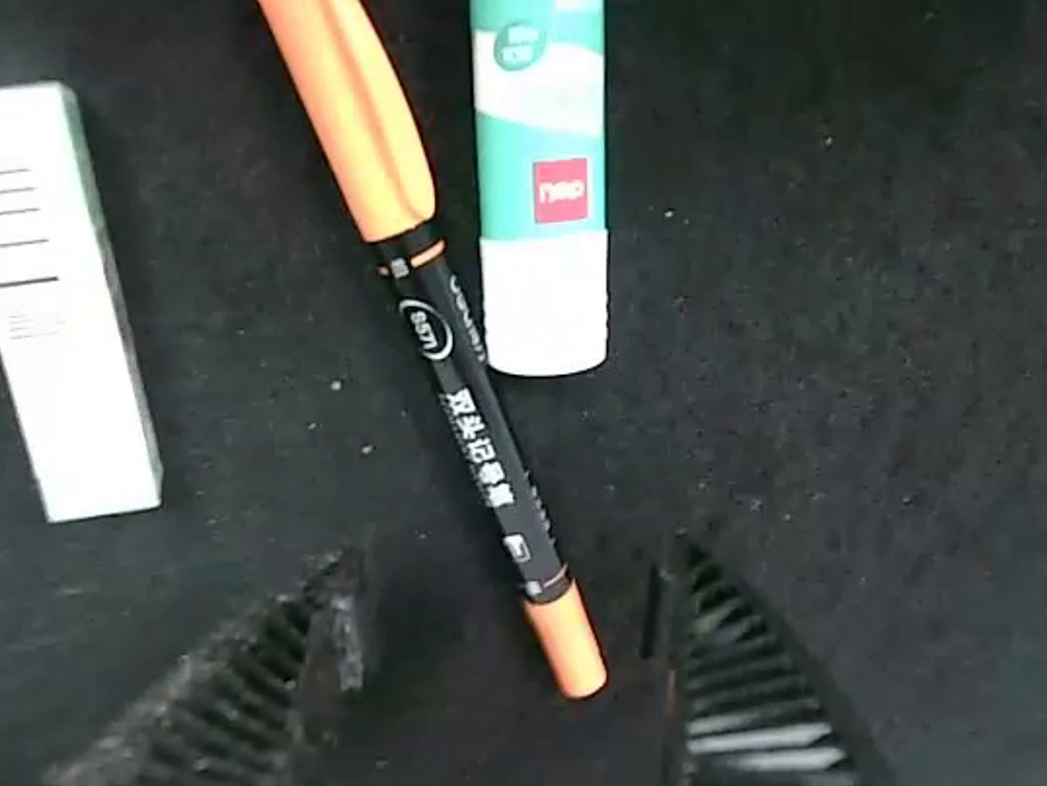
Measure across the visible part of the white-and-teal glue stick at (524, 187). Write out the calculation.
Physical size: about 1.9 cm
Edge pixels: (479, 188), (602, 186)
Size in pixels = sqrt((602 - 479)^2 + (188 - 186)^2) = 123 px
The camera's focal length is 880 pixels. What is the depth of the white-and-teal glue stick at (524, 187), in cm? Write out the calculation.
Distance from the camera = focal length * physical size / size in pixels = 880 * 1.9 / 123 = 13.6 cm
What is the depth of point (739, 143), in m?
0.159
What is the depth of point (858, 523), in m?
0.198
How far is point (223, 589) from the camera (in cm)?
15.9
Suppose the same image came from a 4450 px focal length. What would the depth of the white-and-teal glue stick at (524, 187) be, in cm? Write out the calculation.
Distance from the camera = focal length * physical size / size in pixels = 4450 * 1.9 / 123 = 68.7 cm
